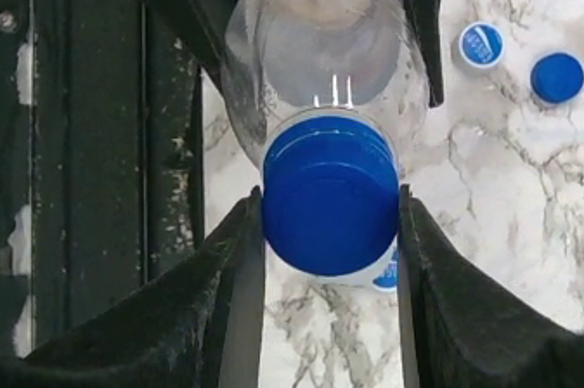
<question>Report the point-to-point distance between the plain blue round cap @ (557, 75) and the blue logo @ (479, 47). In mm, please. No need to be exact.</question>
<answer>Somewhere around 51 mm.</answer>
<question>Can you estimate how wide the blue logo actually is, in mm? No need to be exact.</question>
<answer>Something like 27 mm.</answer>
